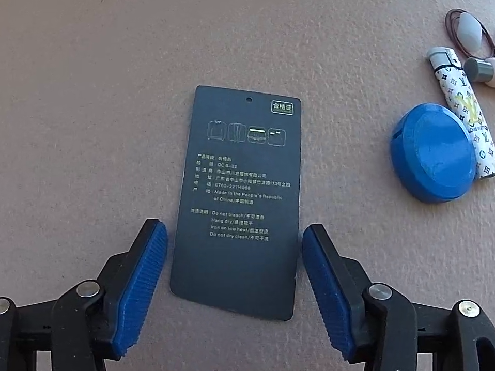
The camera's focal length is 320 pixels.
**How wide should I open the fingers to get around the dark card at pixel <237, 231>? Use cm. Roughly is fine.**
5 cm

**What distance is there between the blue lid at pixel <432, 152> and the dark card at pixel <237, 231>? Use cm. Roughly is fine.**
10 cm

